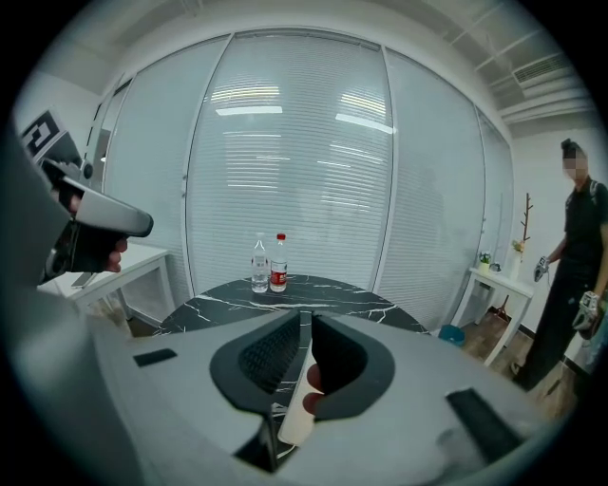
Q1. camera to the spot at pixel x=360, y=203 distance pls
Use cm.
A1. roughly 68.6 cm

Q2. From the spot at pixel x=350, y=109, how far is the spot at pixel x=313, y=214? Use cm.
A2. roughly 60.2 cm

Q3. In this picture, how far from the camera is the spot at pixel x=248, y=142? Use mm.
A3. roughly 601 mm

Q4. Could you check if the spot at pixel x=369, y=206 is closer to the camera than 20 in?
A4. no

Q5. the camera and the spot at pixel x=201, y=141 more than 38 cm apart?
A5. yes

